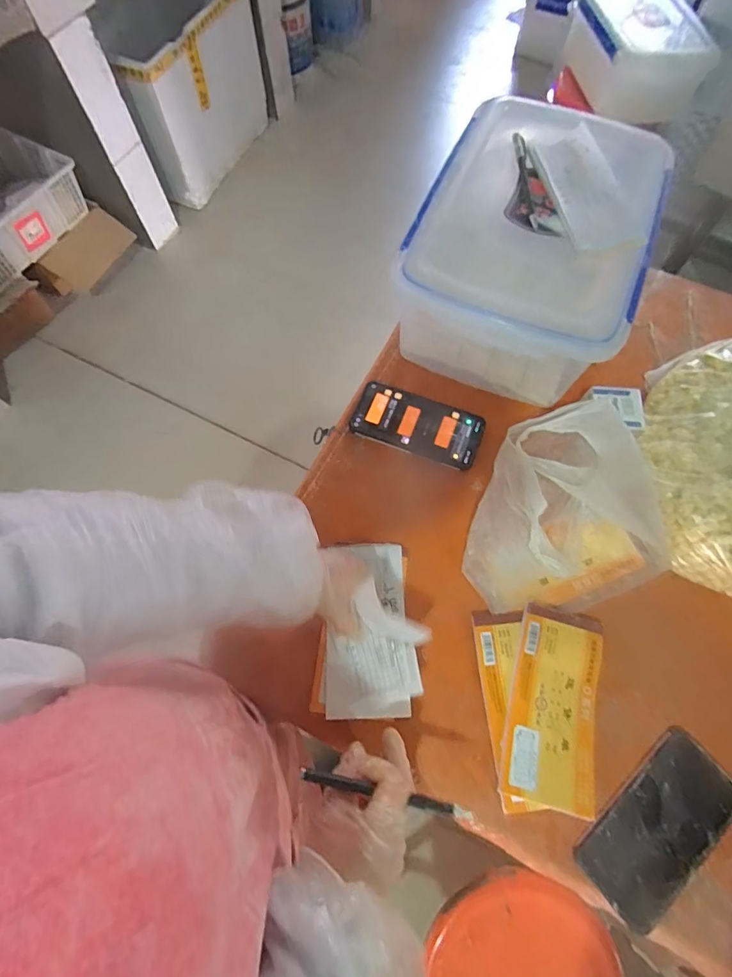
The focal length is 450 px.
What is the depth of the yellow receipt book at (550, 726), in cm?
44.2
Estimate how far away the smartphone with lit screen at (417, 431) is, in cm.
56.3
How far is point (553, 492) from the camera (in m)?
0.38
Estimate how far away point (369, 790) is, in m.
0.34
